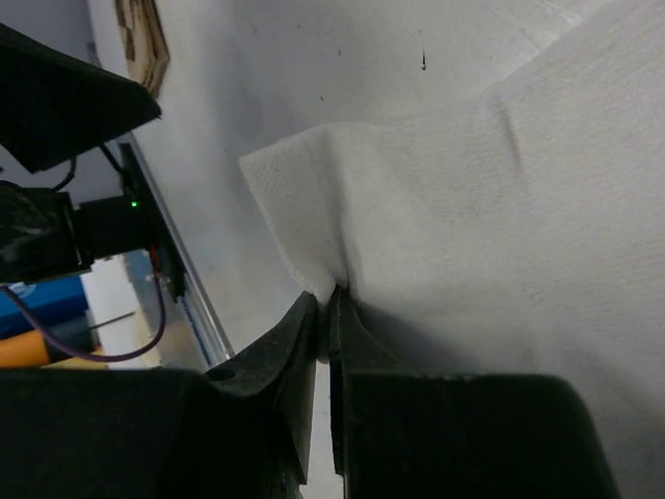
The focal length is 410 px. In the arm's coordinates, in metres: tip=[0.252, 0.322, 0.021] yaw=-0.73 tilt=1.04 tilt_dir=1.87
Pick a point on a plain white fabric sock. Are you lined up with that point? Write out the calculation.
Plain white fabric sock: at (490, 226)
Going straight down, the gripper lands at: (346, 291)
Gap right in the picture ≈ 0.058 m
Gap up in the picture ≈ 0.044 m
Picture right, in the arm's axes = (cos(yaw), sin(yaw)) = (cos(-0.73), sin(-0.73)) = (0.745, -0.667)
Picture up, in the arm's axes = (-sin(yaw), cos(yaw)) = (0.667, 0.745)
Move = gap right · picture right + gap up · picture up = 0.058 · (0.745, -0.667) + 0.044 · (0.667, 0.745) = (0.073, -0.006) m
Goal = tip + move = (0.252, 0.322) + (0.073, -0.006) = (0.325, 0.316) m
Length of the move = √(0.073² + (-0.006)²) = 0.073 m
Lined up (within 0.02 m)? 0.073 ≥ 0.02, so no
